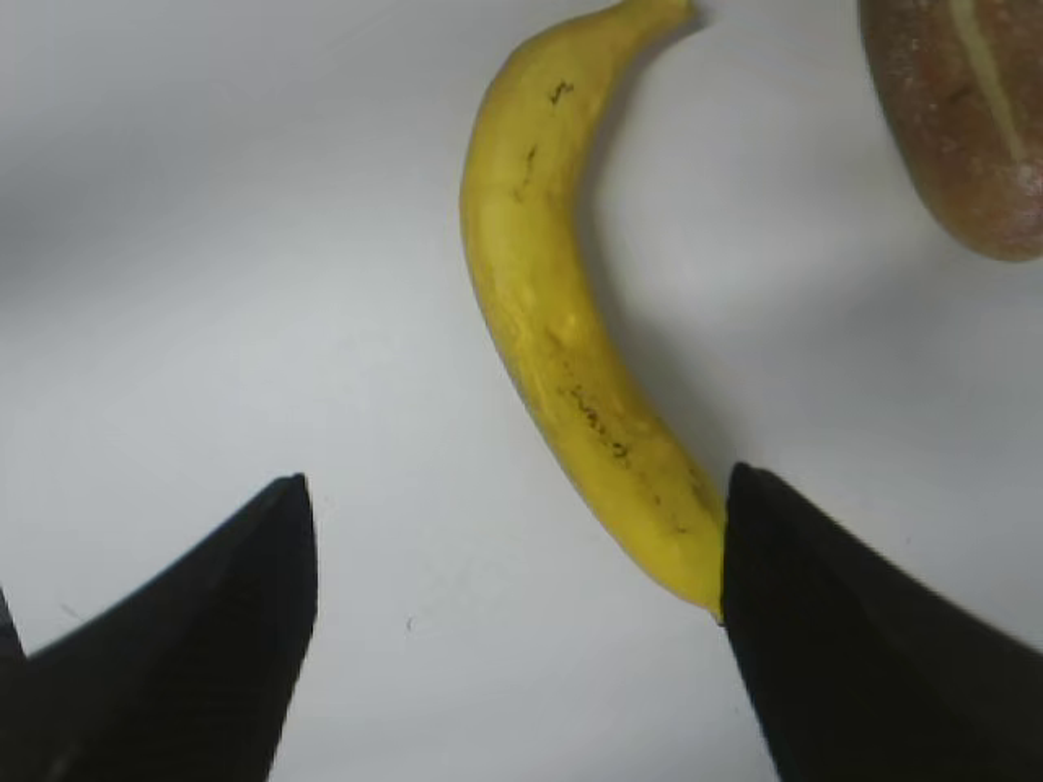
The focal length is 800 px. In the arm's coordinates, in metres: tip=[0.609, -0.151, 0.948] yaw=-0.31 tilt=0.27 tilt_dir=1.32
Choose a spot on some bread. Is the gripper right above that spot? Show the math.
Bread: pixel (962, 114)
Going straight down, the gripper lands at: (516, 384)
Error right in the picture ≈ 0.117 m
Error up in the picture ≈ 0.074 m
Picture right, in the arm's axes = (cos(yaw), sin(yaw)) = (cos(-0.31), sin(-0.31)) = (0.952, -0.305)
Picture up, in the arm's axes = (-sin(yaw), cos(yaw)) = (0.305, 0.952)
Move = error right × picture right + error up × picture up = 0.117 × (0.952, -0.305) + 0.074 × (0.305, 0.952) = (0.134, 0.035) m
New position = tip + move = (0.609, -0.151) + (0.134, 0.035) = (0.743, -0.116) m
Distance to move = √(0.134² + 0.035²) = 0.138 m
Lined up (within 0.02 m)? 0.138 ≥ 0.02, so no
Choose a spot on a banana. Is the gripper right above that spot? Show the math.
Banana: pixel (563, 326)
Going straight down, the gripper lands at: (516, 384)
Error right in the picture ≈ 0.013 m
Error up in the picture ≈ 0.017 m
Picture right, in the arm's axes = (cos(yaw), sin(yaw)) = (cos(-0.31), sin(-0.31)) = (0.952, -0.305)
Picture up, in the arm's axes = (-sin(yaw), cos(yaw)) = (0.305, 0.952)
Move = error right × picture right + error up × picture up = 0.013 × (0.952, -0.305) + 0.017 × (0.305, 0.952) = (0.018, 0.012) m
New position = tip + move = (0.609, -0.151) + (0.018, 0.012) = (0.627, -0.139) m
Distance to move = √(0.018² + 0.012²) = 0.022 m
Lined up (within 0.02 m)? 0.022 ≥ 0.02, so no
